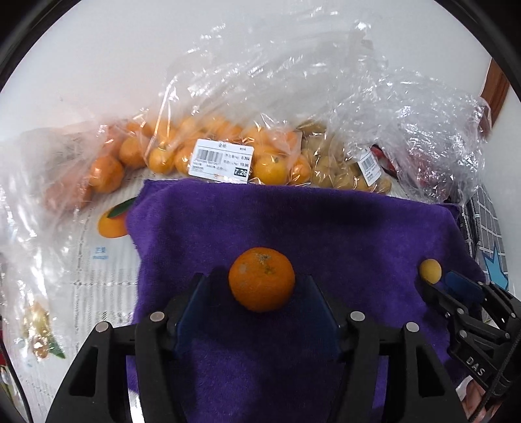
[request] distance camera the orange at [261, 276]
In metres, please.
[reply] around 0.112 metres
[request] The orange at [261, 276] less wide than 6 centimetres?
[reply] yep
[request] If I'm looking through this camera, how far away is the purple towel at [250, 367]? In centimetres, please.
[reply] around 10.6 centimetres
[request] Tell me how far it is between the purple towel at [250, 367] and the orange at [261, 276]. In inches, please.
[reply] around 2.5 inches
